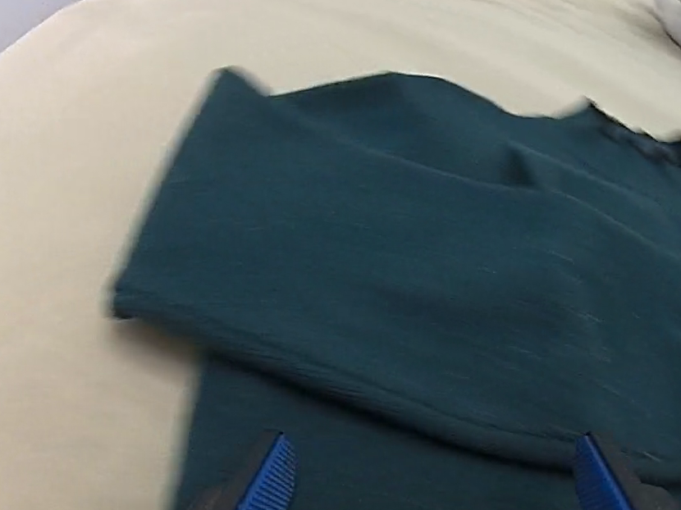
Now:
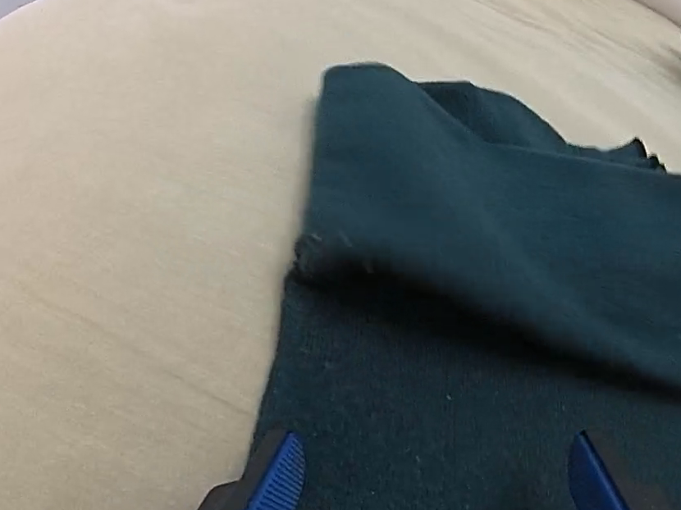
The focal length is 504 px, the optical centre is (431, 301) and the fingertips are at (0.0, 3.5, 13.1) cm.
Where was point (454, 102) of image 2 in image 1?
[382, 97]
